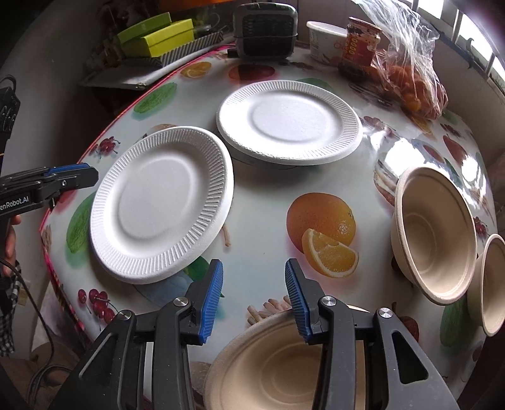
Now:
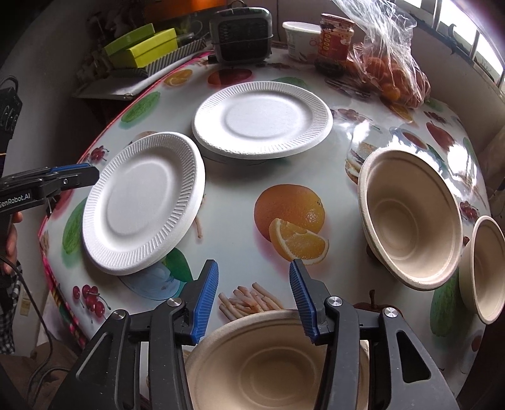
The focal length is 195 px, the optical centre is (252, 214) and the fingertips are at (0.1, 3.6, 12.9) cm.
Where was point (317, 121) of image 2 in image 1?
[348, 129]
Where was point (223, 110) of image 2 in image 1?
[249, 107]
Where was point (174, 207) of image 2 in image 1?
[200, 212]
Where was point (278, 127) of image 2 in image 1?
[309, 131]
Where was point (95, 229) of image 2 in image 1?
[105, 229]
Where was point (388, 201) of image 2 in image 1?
[413, 215]
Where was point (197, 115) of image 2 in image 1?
[221, 110]
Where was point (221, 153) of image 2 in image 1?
[251, 154]
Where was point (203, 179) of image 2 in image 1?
[232, 181]
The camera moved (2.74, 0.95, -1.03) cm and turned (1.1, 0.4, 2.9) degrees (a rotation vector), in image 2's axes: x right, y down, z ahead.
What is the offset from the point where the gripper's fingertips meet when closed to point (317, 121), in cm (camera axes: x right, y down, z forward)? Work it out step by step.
In image 1: (348, 129)
Lens distortion: too large to triangulate
Depth ≈ 20.5 cm
Right of the camera ≈ 7.9 cm
Down from the camera ≈ -11.1 cm
Offset = (right, down, depth) − fingertips = (7.9, -11.1, 20.5) − (0.1, 3.6, 12.9) = (7.8, -14.7, 7.6) cm
Between the fingers? no
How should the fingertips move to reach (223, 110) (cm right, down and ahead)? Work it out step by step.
In image 1: (249, 107)
Lens distortion: too large to triangulate
Depth ≈ 23.8 cm
Right of the camera ≈ -3.9 cm
Down from the camera ≈ -14.3 cm
Offset = (right, down, depth) − fingertips = (-3.9, -14.3, 23.8) − (0.1, 3.6, 12.9) = (-4.0, -17.9, 10.9) cm
Between the fingers? no
